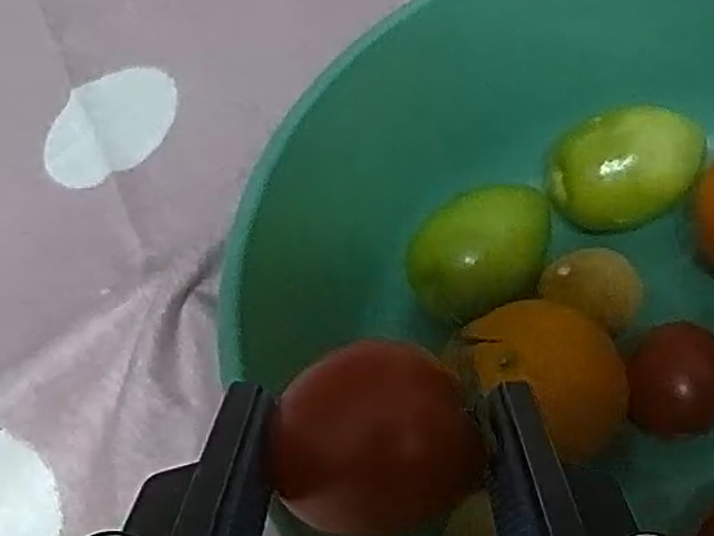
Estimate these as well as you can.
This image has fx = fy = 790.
Prompt: To make the red fruit at (x=374, y=449) bump the green fruit at (x=632, y=164) by a sideways shove, should the shove go rightward or leftward, as the camera sees it?
Response: rightward

Prompt: Reading the picture like a line of English text, which of the green fruit at (x=632, y=164) or the red fruit at (x=374, y=449) would you reach last?
Response: the green fruit

